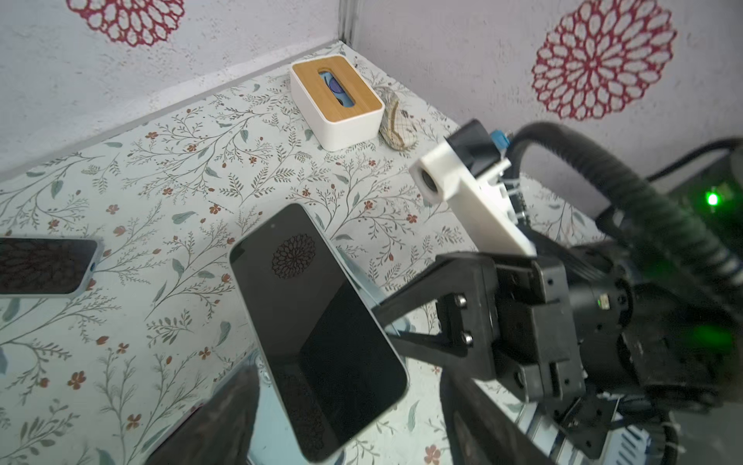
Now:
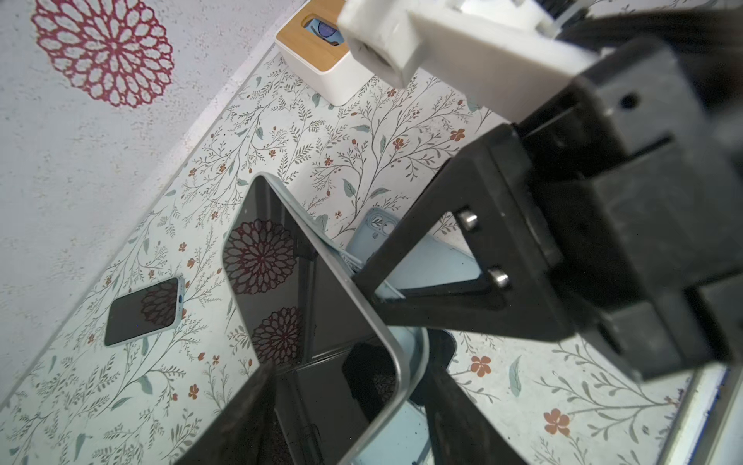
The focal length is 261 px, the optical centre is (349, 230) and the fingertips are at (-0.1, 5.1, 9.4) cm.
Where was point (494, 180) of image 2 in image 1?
[480, 285]
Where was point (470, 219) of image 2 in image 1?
[462, 300]
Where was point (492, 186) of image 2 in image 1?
[478, 288]
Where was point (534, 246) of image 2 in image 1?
[489, 327]
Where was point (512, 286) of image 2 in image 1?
[473, 345]
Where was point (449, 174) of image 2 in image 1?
[455, 270]
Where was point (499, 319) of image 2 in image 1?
[460, 362]
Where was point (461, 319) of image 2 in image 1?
[437, 357]
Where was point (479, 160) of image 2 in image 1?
[476, 272]
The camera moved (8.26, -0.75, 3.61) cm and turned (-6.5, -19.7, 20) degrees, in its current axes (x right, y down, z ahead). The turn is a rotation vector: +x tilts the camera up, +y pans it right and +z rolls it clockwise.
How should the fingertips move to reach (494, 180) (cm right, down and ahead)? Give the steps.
In image 1: (480, 285)
Lens distortion: small
Corrected for the turn = (480, 285) rotated by (6.5, 19.7, -20) degrees = (629, 186)
Disparity in x = 629 - 494 = 135 px
Pixels from centre = 629 - 349 = 280 px
Depth = (focal length * move right - pixels from centre * move ahead) / disparity = (261 * 8.26 - 280 * 3.61) / 135 = (2155.86 - 1010.8) / 135 = 1145.06 / 135 = 8.5 cm
Right of the camera = (x - centre x) * depth / focal length = (494 - 349) * 8.5 / 261 = 4.7 cm
Down from the camera = (y - centre y) * depth / focal length = (180 - 230) * 8.5 / 261 = -1.6 cm
Offset = (right, down, depth) - fingertips = (4.7, -1.6, 8.5) - (-0.1, 5.1, 9.4) = (4.8, -6.7, -0.9) cm
Is that point where the fingertips would close? no
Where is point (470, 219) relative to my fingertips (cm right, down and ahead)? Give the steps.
In image 1: (462, 300)
Lens distortion: small
Corrected for the turn = (462, 300) rotated by (6.5, 19.7, -20) degrees = (606, 212)
Disparity in x = 606 - 470 = 136 px
Pixels from centre = 606 - 349 = 257 px
Depth = (focal length * move right - pixels from centre * move ahead) / disparity = (261 * 8.26 - 257 * 3.61) / 136 = (2155.86 - 927.77) / 136 = 1228.09 / 136 = 9.0 cm
Right of the camera = (x - centre x) * depth / focal length = (470 - 349) * 9.0 / 261 = 4.2 cm
Down from the camera = (y - centre y) * depth / focal length = (219 - 230) * 9.0 / 261 = -0.4 cm
Offset = (right, down, depth) - fingertips = (4.2, -0.4, 9.0) - (-0.1, 5.1, 9.4) = (4.3, -5.5, -0.4) cm
Is that point where the fingertips would close? no
